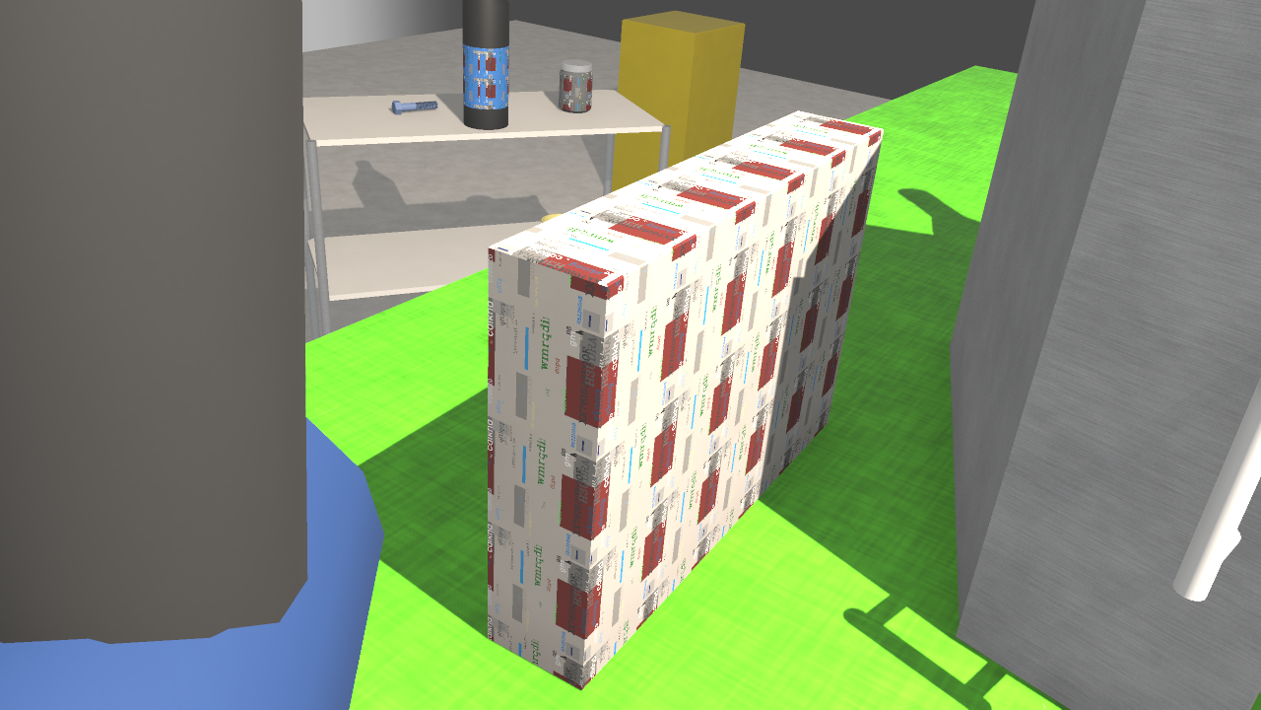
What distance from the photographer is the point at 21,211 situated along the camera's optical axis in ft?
0.428

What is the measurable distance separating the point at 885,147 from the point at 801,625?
885mm

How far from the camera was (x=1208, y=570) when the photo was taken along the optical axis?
341mm

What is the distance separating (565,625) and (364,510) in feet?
0.625

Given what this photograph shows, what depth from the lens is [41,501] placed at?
152mm

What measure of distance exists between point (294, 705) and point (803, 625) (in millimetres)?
332

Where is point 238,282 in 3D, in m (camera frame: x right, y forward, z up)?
(-0.061, 0.155, 0.011)

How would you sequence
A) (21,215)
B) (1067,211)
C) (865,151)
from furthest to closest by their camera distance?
1. (865,151)
2. (1067,211)
3. (21,215)

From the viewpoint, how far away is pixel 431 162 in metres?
3.748

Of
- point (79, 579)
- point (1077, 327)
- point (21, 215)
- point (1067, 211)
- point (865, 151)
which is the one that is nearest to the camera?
point (21, 215)

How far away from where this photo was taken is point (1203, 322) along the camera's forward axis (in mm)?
352

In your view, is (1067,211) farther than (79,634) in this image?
Yes

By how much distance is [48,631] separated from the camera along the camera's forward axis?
0.164 m

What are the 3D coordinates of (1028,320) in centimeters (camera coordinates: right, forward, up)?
(18.2, 45.3, 1.6)

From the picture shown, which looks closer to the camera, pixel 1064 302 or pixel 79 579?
pixel 79 579

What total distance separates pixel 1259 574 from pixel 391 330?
1.784 feet

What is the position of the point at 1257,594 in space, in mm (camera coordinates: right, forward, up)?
(231, 365, -88)

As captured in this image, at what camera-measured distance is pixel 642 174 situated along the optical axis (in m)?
3.365

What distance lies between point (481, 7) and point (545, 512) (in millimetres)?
1606

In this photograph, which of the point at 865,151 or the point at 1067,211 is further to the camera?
the point at 865,151

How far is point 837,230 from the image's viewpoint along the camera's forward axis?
0.537 meters

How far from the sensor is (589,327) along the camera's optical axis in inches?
13.83

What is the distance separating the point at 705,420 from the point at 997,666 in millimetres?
178
